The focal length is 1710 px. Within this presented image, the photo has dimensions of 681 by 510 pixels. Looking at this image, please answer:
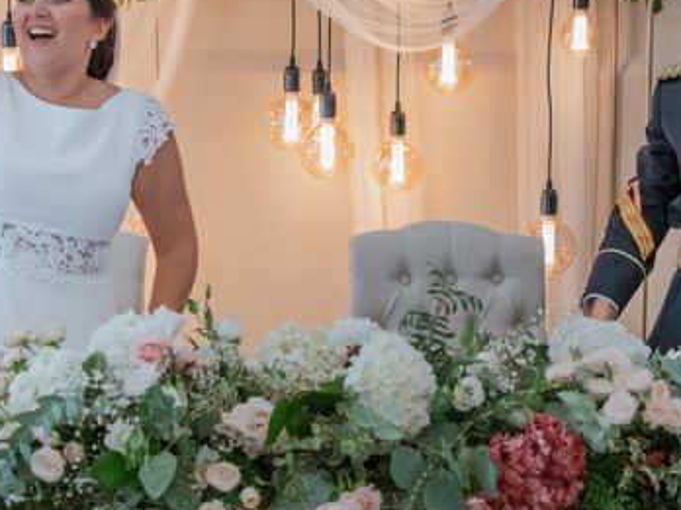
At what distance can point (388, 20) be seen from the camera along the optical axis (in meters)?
3.74

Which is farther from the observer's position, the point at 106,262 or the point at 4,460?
the point at 106,262

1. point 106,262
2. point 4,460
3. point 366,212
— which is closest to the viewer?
point 4,460

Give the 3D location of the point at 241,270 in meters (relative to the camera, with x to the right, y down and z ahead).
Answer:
(-0.25, 0.04, 4.38)

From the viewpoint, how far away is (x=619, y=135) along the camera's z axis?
14.1 ft

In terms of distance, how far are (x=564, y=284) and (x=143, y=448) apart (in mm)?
2378

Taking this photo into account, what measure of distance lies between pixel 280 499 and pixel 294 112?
2287mm

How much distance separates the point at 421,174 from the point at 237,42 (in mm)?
620

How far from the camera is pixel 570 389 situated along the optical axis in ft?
6.48

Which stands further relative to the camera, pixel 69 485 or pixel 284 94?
pixel 284 94

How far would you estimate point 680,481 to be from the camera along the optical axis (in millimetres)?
1941

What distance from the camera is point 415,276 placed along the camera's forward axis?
3417 millimetres

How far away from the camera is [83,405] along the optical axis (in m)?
1.89

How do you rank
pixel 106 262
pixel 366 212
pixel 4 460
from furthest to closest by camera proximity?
pixel 366 212
pixel 106 262
pixel 4 460

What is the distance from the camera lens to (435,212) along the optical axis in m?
4.38

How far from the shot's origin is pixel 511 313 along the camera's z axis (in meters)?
3.42

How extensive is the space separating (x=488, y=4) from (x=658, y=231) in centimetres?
88

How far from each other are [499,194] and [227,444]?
2553 mm

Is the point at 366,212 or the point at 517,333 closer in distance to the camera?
the point at 517,333

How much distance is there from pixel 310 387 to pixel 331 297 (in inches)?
97.1

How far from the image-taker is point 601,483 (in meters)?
1.94

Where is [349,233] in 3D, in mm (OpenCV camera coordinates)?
(23, -55, 4384)

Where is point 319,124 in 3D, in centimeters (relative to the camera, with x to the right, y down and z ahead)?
(-5, -31, 406)
